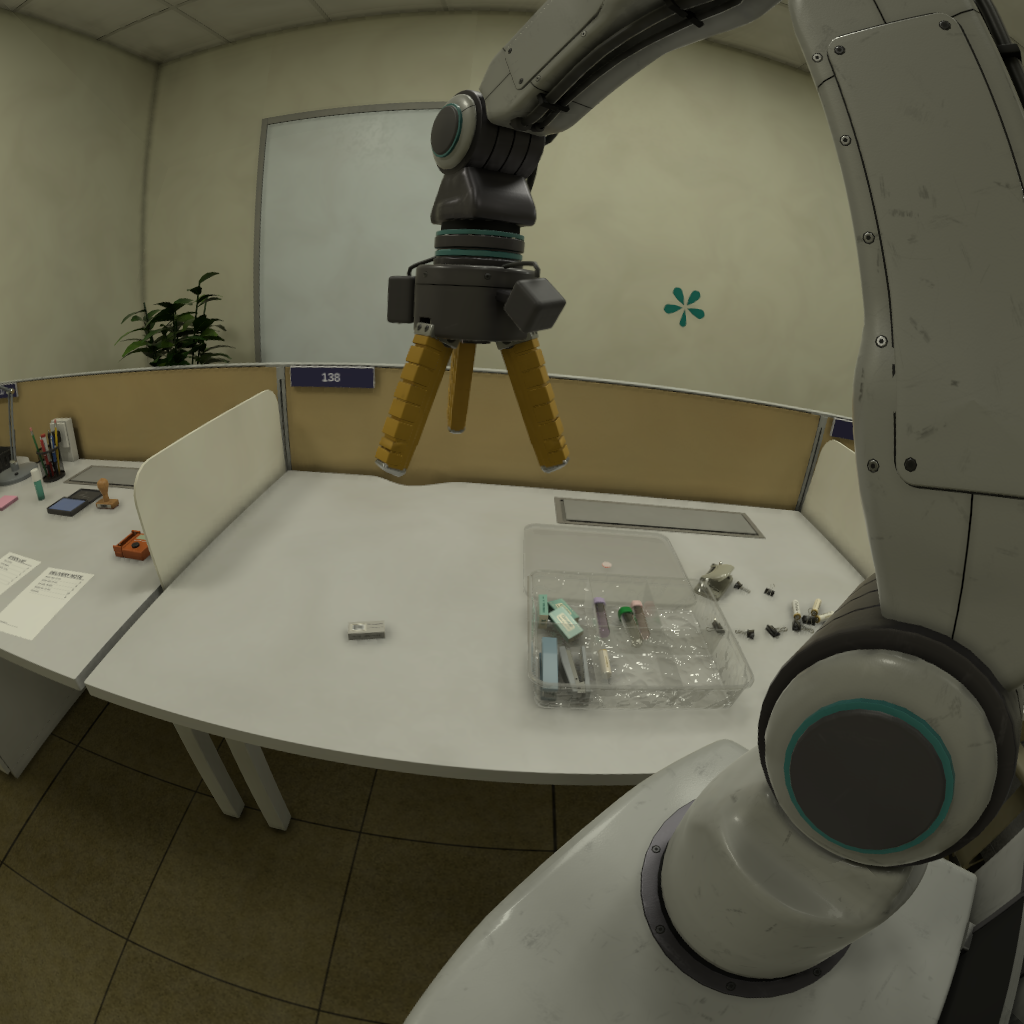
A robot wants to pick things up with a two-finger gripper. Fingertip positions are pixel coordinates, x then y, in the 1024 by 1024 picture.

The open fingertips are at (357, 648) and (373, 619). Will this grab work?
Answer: Yes

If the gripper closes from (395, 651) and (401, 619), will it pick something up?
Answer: No

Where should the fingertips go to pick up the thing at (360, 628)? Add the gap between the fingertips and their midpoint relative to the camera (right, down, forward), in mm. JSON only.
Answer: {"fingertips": [[363, 649], [371, 617]], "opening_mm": 74, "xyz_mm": [-213, 178, 714]}

